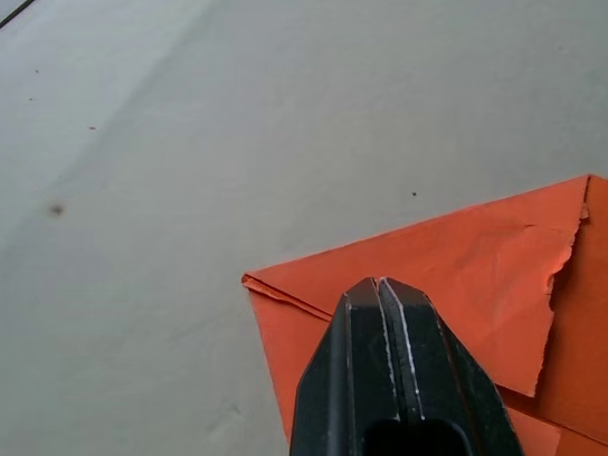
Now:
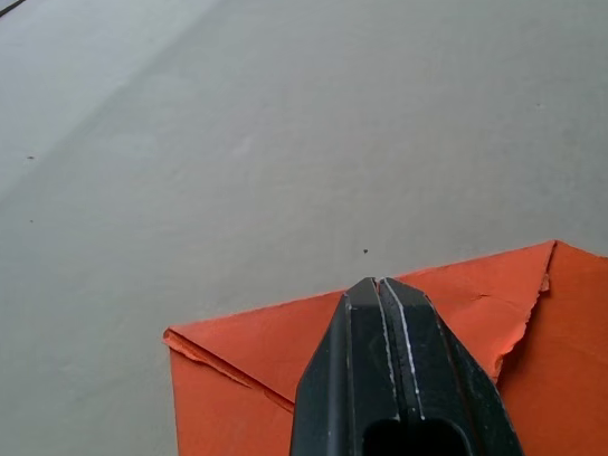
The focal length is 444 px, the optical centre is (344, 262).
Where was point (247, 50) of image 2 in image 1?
[278, 15]
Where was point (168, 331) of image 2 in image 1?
[245, 276]
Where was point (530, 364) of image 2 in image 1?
[578, 282]
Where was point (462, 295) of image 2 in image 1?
[509, 226]
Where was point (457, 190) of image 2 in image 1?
[494, 134]
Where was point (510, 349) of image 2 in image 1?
[560, 268]
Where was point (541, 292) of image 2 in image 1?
[581, 219]
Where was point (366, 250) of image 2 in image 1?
[414, 193]
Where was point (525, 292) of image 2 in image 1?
[567, 220]
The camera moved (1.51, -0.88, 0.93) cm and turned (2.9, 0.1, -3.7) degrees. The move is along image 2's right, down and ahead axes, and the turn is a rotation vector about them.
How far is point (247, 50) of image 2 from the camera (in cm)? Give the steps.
Match in image 1: (278, 15)
Lens distortion: small
Without the rotation = (278, 15) rotated by (-2.9, -0.1, 3.7) degrees = (294, 40)
Parallax in x = 294 - 247 = 47 px
Pixels from centre = 294 - 344 = -50 px
Depth = (focal length * move right - pixels from centre * move ahead) / parallax = (444 * 1.51 - (-50) * 0.93) / 47 = (670.44 - (-46.5)) / 47 = 716.94 / 47 = 15.3 cm
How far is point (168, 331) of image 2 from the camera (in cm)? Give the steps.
Match in image 1: (245, 276)
Lens distortion: small
Without the rotation = (245, 276) rotated by (-2.9, -0.1, 3.7) degrees = (243, 292)
Parallax in x = 243 - 168 = 75 px
Pixels from centre = 243 - 344 = -101 px
Depth = (focal length * move right - pixels from centre * move ahead) / parallax = (444 * 1.51 - (-101) * 0.93) / 75 = (670.44 - (-93.93)) / 75 = 764.37 / 75 = 10.2 cm
